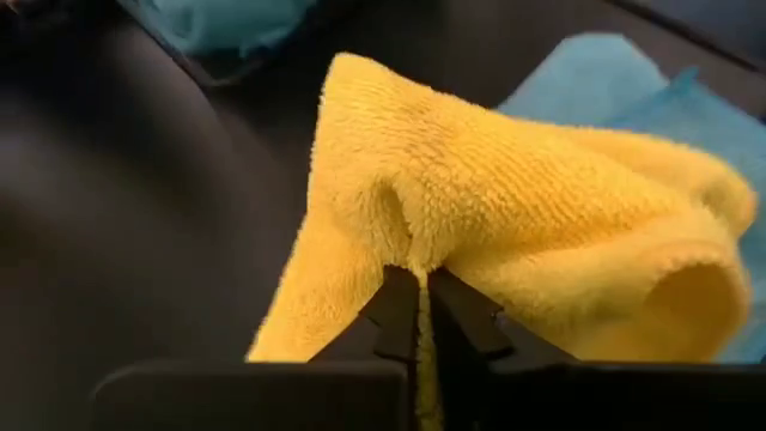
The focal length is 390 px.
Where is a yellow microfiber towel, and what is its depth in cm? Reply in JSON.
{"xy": [587, 220], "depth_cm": 9.6}
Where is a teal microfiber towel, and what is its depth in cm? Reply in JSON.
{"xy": [596, 85], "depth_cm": 17.1}
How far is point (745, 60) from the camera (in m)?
0.196
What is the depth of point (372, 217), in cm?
9.8
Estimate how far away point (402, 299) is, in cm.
8.0
